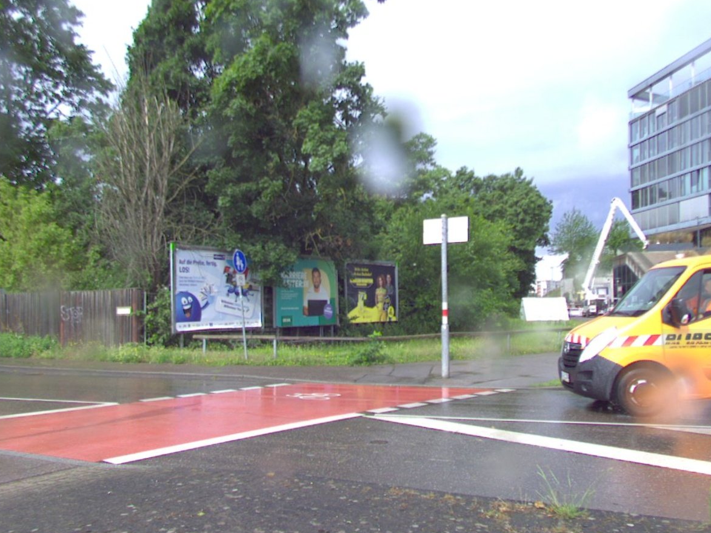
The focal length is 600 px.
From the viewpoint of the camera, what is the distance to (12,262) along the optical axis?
22041mm

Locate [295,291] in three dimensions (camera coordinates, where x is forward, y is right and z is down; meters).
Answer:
(22.49, -2.23, 0.92)

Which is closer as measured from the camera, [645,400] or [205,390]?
[645,400]

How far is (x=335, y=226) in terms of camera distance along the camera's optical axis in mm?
20414

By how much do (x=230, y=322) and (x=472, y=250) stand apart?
563 inches

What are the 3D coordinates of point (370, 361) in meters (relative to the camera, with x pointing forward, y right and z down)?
(15.72, 0.40, 2.41)

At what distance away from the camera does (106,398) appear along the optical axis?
17.7m

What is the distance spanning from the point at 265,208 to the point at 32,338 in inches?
341

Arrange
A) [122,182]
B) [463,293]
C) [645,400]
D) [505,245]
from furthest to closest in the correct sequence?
[505,245] > [463,293] > [122,182] > [645,400]

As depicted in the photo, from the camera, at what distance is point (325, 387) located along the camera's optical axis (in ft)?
39.0

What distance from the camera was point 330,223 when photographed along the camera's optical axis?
21.9 meters

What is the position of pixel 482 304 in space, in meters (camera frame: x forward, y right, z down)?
(26.28, 5.47, 1.63)

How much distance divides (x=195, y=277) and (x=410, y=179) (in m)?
25.7

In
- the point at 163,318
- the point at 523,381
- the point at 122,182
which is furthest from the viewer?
the point at 122,182

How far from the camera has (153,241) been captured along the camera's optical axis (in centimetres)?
1895

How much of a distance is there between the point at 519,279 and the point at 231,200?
5440cm

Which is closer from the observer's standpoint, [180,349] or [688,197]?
[180,349]

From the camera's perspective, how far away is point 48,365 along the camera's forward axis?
60.0 feet

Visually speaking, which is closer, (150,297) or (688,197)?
(150,297)

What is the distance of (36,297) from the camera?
769 inches

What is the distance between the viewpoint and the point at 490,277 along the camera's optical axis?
101 ft

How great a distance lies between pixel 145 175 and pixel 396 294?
12640 mm

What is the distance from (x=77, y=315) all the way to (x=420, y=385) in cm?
1193
